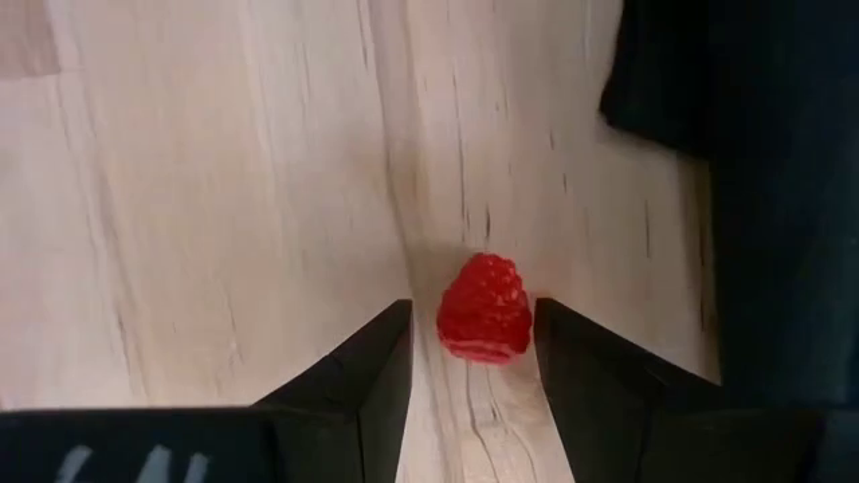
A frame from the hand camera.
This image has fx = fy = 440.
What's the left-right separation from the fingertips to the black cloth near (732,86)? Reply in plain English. 5.1 cm to the right.
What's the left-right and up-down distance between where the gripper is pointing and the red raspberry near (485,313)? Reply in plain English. About 0.1 cm to the right and 0.2 cm up.
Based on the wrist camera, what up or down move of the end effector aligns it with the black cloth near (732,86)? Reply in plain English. Move 5.4 cm up.
